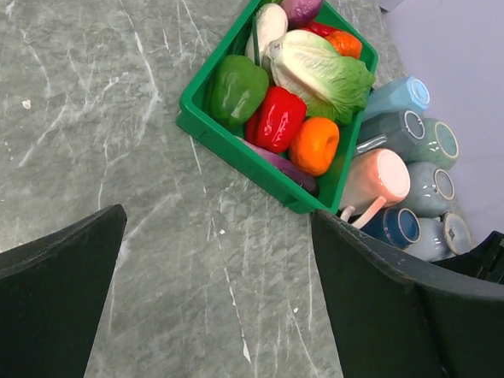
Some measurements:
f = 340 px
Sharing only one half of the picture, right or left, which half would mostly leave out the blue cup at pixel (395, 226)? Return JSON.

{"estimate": "left"}

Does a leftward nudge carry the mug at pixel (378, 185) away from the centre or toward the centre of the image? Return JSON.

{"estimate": "toward the centre"}

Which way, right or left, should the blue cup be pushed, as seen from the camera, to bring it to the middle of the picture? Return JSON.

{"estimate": "left"}

